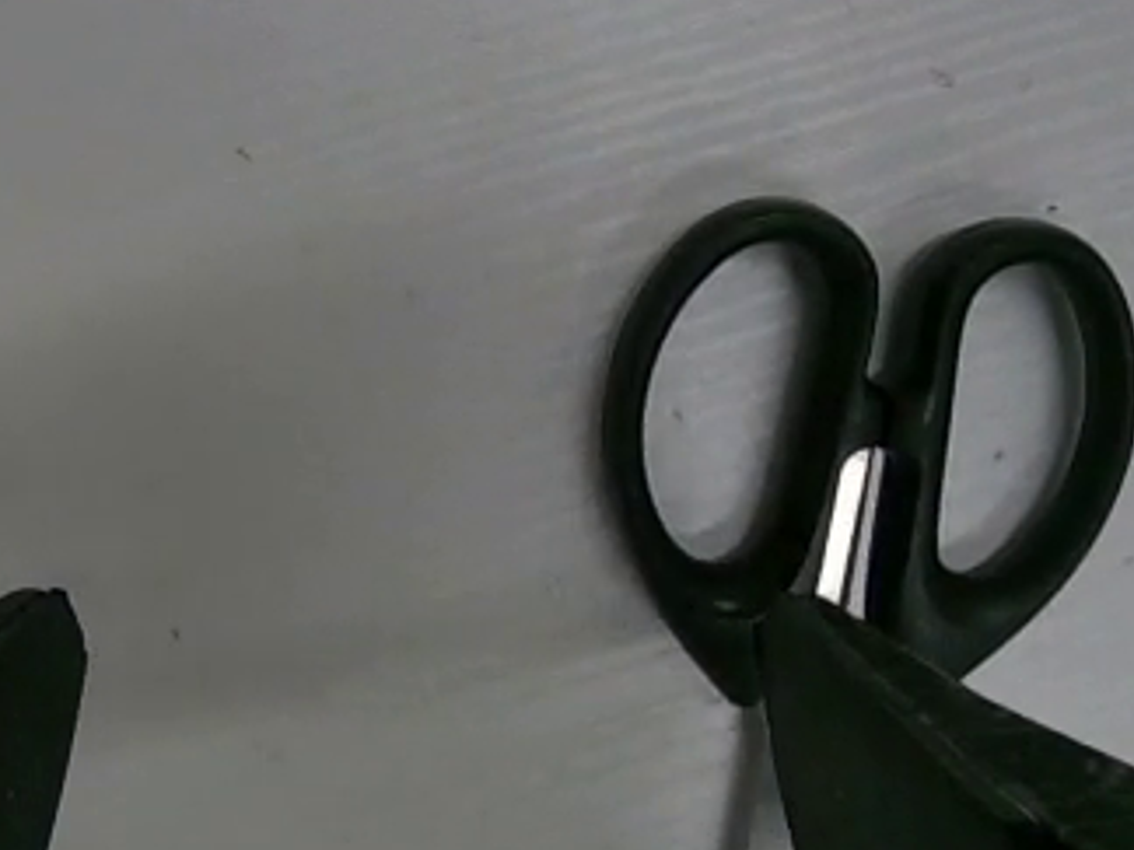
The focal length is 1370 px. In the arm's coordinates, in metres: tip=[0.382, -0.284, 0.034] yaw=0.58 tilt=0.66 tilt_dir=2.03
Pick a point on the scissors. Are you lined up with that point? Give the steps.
Scissors: pixel (838, 536)
Where the gripper would land if lowered straight down: (410, 572)
Error right in the picture: about 0.051 m
Error up in the picture: about 0.005 m
Picture right, in the arm's axes = (cos(yaw), sin(yaw)) = (cos(0.58), sin(0.58)) = (0.836, 0.548)
Picture up, in the arm's axes = (-sin(yaw), cos(yaw)) = (-0.548, 0.836)
Move = error right * picture right + error up * picture up = 0.051 * (0.836, 0.548) + 0.005 * (-0.548, 0.836) = (0.040, 0.032) m
Goal = tip + move = (0.382, -0.284) + (0.040, 0.032) = (0.422, -0.252) m
Distance to move = sqrt(0.040^2 + 0.032^2) = 0.051 m
Lined up (within 0.02 m)? 0.051 >= 0.02, so no
